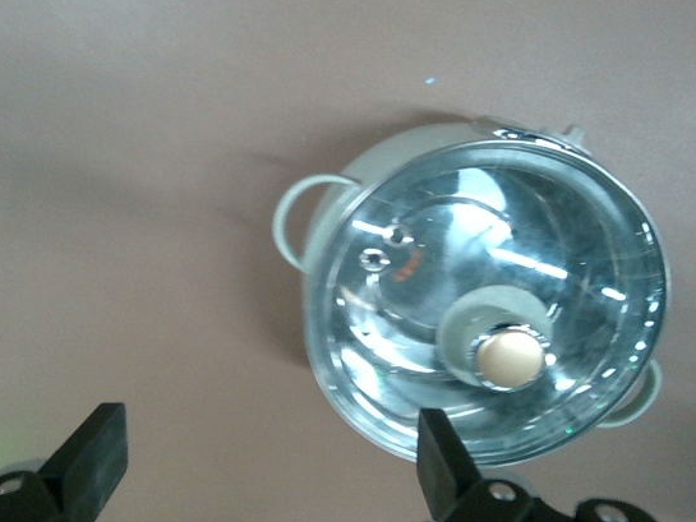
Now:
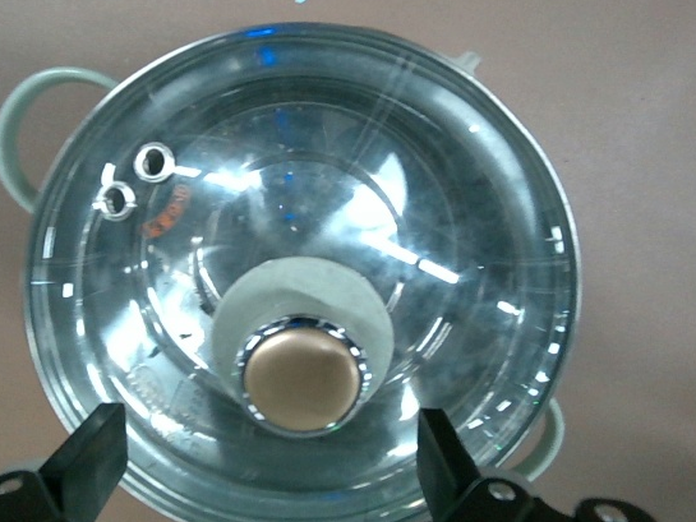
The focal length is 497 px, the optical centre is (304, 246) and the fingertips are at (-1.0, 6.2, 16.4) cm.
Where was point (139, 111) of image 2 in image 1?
[378, 202]
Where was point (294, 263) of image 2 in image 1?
[490, 289]
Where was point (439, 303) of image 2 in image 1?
[554, 293]
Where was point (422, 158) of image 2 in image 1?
[534, 195]
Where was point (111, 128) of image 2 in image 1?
[363, 215]
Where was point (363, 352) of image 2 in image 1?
[543, 339]
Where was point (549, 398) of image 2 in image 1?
[650, 360]
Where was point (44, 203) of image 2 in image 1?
[323, 268]
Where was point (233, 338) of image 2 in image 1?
[460, 339]
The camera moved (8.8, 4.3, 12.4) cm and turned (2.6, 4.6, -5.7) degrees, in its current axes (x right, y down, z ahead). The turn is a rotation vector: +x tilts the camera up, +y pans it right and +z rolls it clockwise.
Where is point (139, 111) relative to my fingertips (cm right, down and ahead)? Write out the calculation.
Match in image 1: (378, 202)
Lens distortion: small
Without the rotation = (378, 202) rotated by (-2.6, -4.6, 5.7) degrees = (340, 230)
Parallax in x = 340 - 139 = 201 px
Pixels from centre = 340 - 304 = 36 px
Depth = (focal length · move right - pixels from centre · move ahead) / parallax = (497 · 8.8 - 36 · 12.4) / 201 = (4373.6 - 446.4) / 201 = 3927.2 / 201 = 19.5 cm
Right of the camera = (x - centre x) · depth / focal length = (139 - 304) · 19.5 / 497 = -6.5 cm
Down from the camera = (y - centre y) · depth / focal length = (111 - 246) · 19.5 / 497 = -5.3 cm
Offset = (right, down, depth) - fingertips = (-6.5, -5.3, 19.5) - (-1.0, 6.2, 16.4) = (-5.5, -11.5, 3.1) cm
Between the fingers? no
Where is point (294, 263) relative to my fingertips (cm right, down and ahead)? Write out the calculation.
Match in image 1: (490, 289)
Lens distortion: small
Without the rotation = (490, 289) rotated by (-2.6, -4.6, 5.7) degrees = (441, 326)
Parallax in x = 441 - 294 = 147 px
Pixels from centre = 441 - 304 = 137 px
Depth = (focal length · move right - pixels from centre · move ahead) / parallax = (497 · 8.8 - 137 · 12.4) / 147 = (4373.6 - 1698.8) / 147 = 2674.8 / 147 = 18.2 cm
Right of the camera = (x - centre x) · depth / focal length = (294 - 304) · 18.2 / 497 = -0.4 cm
Down from the camera = (y - centre y) · depth / focal length = (263 - 246) · 18.2 / 497 = 0.6 cm
Offset = (right, down, depth) - fingertips = (-0.4, 0.6, 18.2) - (-1.0, 6.2, 16.4) = (0.6, -5.6, 1.8) cm
Between the fingers? no
